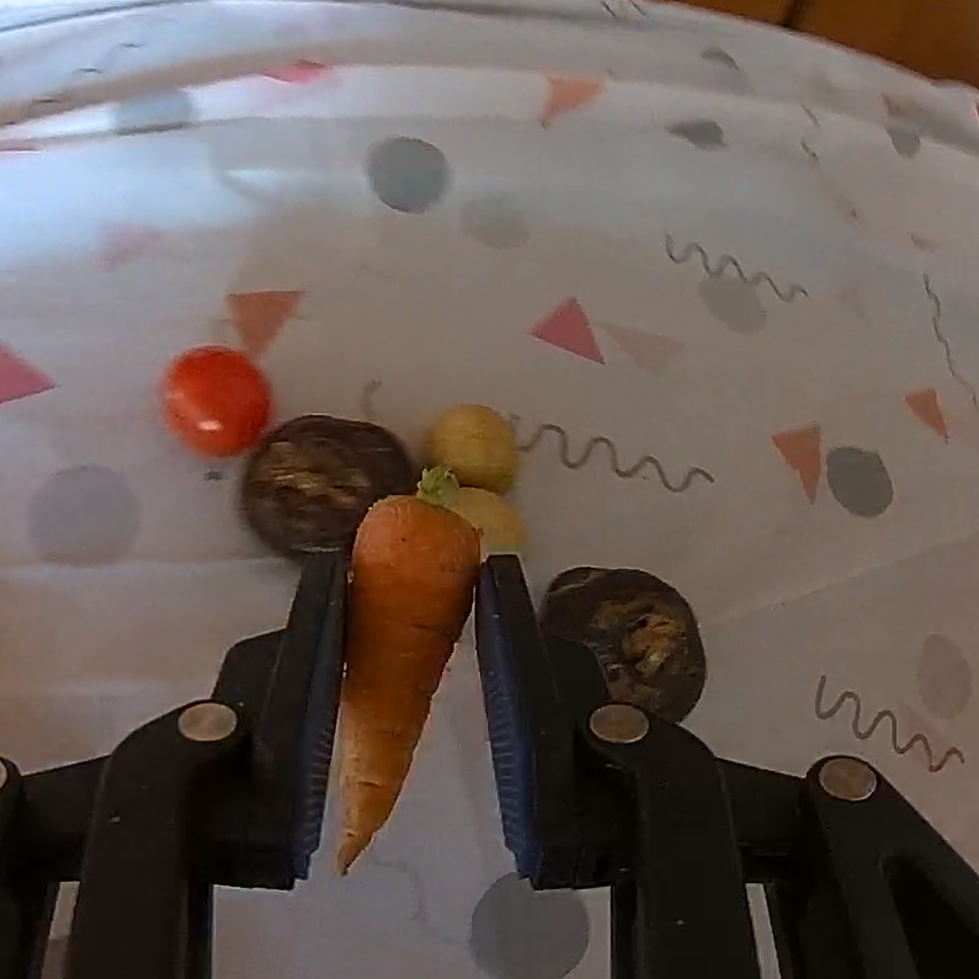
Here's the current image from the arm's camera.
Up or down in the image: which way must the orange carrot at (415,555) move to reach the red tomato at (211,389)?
up

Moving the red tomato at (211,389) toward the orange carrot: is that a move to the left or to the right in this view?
right

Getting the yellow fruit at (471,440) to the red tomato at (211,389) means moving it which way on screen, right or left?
left

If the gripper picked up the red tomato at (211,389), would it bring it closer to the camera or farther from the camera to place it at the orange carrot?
closer

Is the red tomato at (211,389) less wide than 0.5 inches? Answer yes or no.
No

